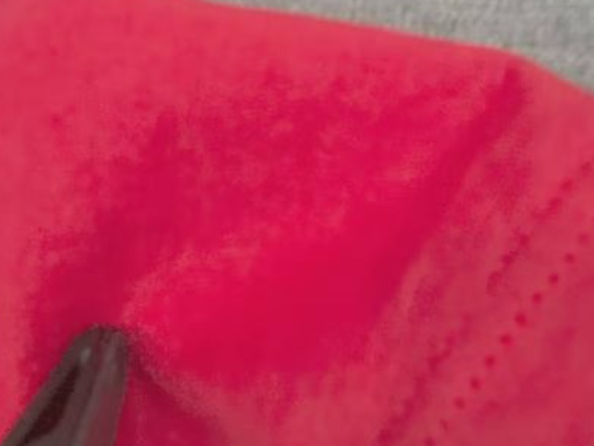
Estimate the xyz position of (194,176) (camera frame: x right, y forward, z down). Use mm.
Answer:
(-14, 101, -6)

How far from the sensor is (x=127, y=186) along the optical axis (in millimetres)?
103

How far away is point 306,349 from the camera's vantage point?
0.309ft

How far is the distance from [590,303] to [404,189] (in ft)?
0.081

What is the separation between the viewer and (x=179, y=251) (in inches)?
4.03

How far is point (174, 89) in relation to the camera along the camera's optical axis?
101 mm

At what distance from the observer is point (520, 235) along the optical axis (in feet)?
0.286

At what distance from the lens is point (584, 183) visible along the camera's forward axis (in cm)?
8.6

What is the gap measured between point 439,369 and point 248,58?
46 millimetres

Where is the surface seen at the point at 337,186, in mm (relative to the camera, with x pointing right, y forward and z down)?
(5, 95, -4)

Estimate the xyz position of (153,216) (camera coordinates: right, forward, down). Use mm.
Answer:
(-20, 103, -1)

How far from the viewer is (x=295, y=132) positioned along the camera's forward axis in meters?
0.096

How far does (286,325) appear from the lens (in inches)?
3.76

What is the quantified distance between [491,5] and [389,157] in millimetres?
22

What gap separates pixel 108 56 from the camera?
0.105 meters
